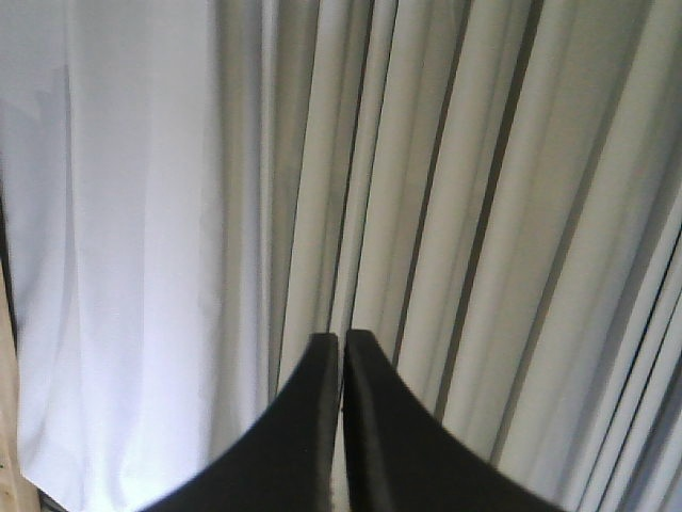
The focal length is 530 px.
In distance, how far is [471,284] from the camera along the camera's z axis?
40.09 inches

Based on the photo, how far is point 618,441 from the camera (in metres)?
1.012

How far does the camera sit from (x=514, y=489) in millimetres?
63

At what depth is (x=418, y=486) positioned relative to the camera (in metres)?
0.063

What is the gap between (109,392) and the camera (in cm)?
101.2

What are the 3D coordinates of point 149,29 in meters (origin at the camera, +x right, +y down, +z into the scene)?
(-0.317, -0.340, 0.859)

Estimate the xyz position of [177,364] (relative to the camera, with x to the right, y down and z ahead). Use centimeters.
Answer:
(-31.9, 23.8, 100.4)

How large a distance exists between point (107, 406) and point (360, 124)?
0.719 meters

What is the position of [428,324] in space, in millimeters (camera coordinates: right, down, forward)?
(163, 168, 1032)

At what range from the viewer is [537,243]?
0.969 metres

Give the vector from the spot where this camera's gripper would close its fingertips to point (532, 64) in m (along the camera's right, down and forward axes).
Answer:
(0.290, -0.302, 0.710)

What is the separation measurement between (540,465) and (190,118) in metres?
0.980

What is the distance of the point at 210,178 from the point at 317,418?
34.02 inches

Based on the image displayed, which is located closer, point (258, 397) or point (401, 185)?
point (401, 185)

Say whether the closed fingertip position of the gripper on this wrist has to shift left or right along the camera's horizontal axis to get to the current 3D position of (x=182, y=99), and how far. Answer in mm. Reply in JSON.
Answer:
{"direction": "left", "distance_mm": 270}

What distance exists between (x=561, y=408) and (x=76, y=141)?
1.021 meters

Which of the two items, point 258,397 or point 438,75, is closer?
point 438,75

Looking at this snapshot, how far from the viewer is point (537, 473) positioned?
1.129 meters

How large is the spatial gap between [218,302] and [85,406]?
32.8cm

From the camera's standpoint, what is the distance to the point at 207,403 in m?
1.021

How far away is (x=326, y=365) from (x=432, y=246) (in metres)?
0.886

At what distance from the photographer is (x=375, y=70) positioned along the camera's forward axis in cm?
87.0

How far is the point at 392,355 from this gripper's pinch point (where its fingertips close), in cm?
101.6

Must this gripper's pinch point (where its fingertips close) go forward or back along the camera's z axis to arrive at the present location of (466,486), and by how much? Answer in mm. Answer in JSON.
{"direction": "back", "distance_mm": 57}
